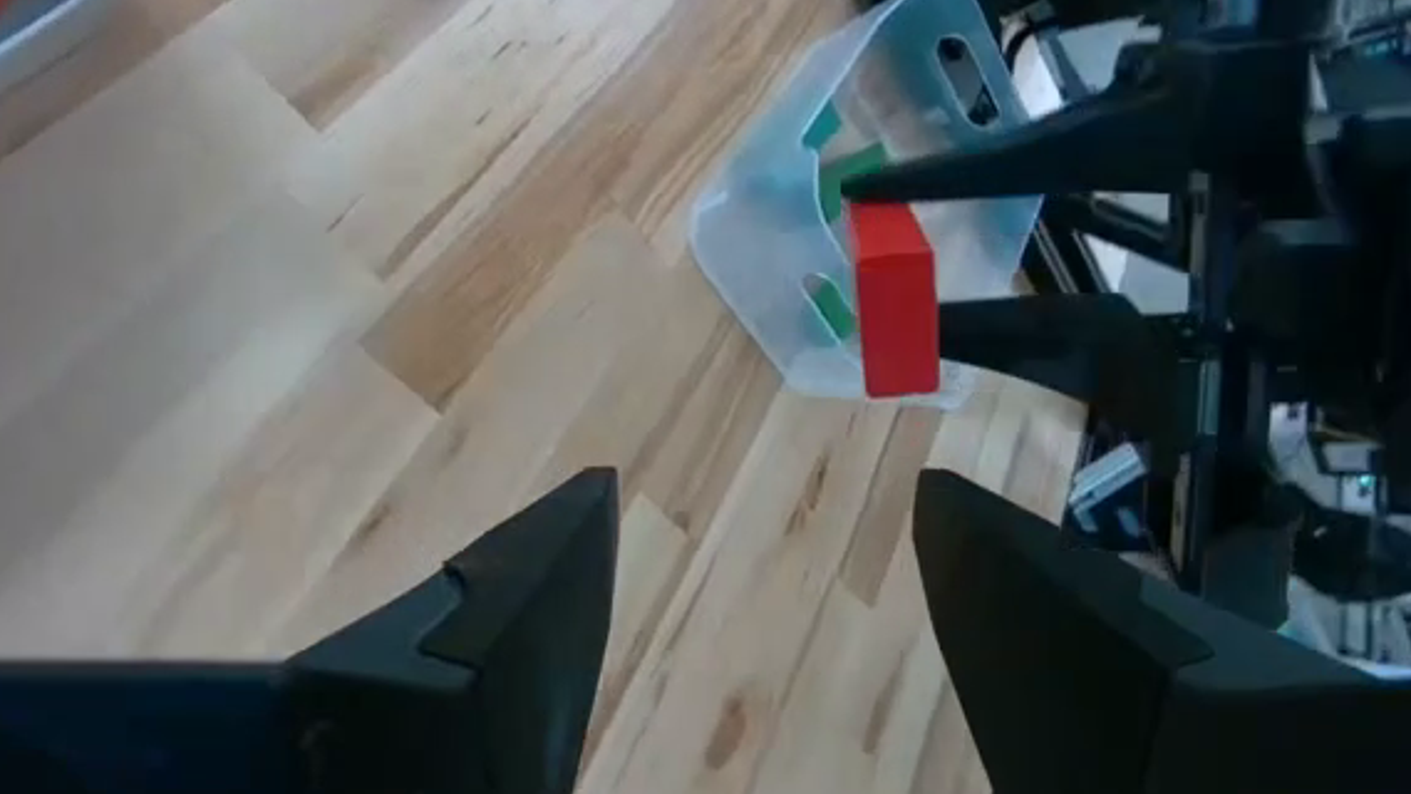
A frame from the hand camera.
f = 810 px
Operator: teleop here, will the red block at (896, 291) fit between the pads at 3cm open? (yes/no)
Robot: yes
Operator: Quick one: depth of the red block at (896, 291) (cm)?
Robot: 18.0
